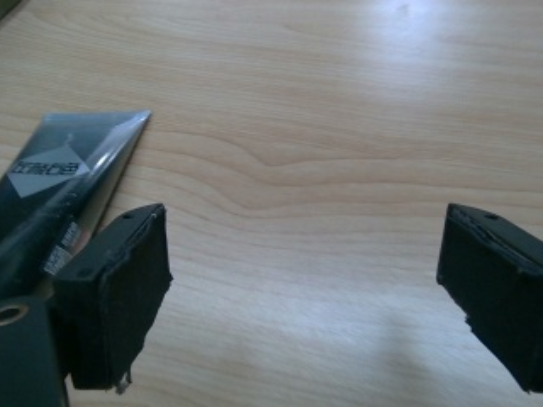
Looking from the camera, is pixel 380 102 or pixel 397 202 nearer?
pixel 397 202

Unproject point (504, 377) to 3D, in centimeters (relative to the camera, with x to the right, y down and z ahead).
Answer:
(7.6, 5.7, 12.0)

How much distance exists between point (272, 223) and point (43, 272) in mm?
89

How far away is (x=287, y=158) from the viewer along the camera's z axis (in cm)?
17.7

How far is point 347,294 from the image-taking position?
0.140 metres

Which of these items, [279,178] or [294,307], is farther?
[279,178]

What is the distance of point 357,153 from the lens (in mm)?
174

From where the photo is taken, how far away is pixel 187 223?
0.539 ft

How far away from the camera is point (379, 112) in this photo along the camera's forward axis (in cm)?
18.6

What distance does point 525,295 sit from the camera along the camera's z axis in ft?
0.222

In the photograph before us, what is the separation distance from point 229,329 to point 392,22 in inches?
7.83

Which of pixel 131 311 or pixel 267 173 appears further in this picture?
pixel 267 173

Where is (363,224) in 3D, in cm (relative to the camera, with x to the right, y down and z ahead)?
(3.9, 0.9, 15.4)

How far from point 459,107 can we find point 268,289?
0.129 m

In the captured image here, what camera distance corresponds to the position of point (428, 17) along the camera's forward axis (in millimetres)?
221

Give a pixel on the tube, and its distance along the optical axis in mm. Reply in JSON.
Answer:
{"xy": [39, 211], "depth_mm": 146}

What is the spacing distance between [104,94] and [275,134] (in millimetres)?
111

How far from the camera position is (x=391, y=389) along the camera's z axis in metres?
0.122
